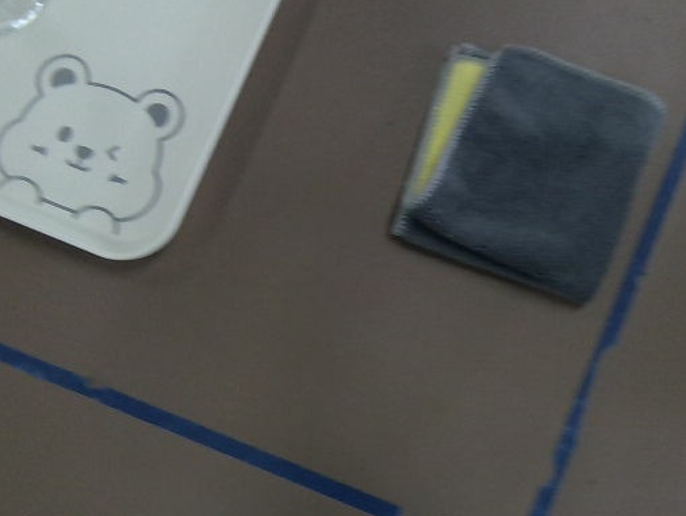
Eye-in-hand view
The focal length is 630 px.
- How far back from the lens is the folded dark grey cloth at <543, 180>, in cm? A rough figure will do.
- 35 cm
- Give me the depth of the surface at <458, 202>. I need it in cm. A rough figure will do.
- 35 cm
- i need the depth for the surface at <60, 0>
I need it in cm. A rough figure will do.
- 39 cm
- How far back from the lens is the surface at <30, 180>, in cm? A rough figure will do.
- 38 cm
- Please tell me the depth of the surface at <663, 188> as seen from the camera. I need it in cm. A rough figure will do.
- 36 cm
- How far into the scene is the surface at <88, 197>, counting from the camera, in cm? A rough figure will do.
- 38 cm
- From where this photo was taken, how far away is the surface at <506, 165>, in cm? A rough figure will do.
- 35 cm
